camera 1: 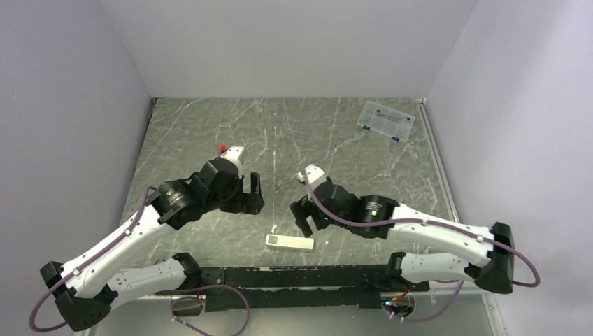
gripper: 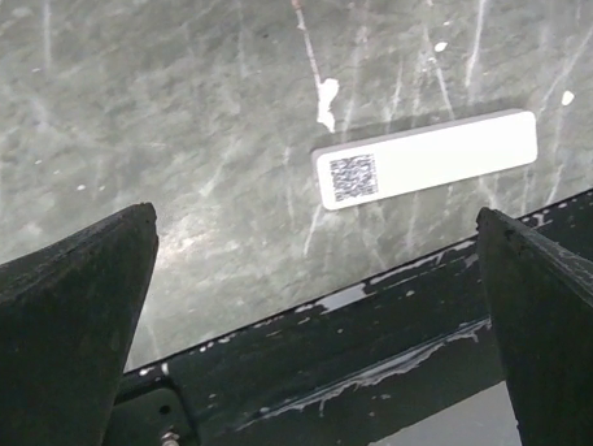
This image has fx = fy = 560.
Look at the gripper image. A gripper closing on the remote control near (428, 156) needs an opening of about 4 centimeters.
